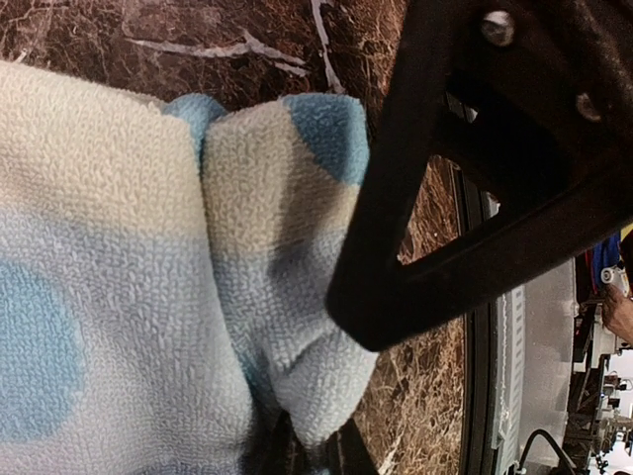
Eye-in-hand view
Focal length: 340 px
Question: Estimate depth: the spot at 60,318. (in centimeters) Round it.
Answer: 6 cm

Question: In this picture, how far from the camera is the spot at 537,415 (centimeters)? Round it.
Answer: 32 cm

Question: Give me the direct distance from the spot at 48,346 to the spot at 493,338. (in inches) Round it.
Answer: 10 in

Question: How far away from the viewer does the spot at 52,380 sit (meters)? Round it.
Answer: 0.06 m

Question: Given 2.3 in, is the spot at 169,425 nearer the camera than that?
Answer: No

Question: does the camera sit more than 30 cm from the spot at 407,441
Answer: No

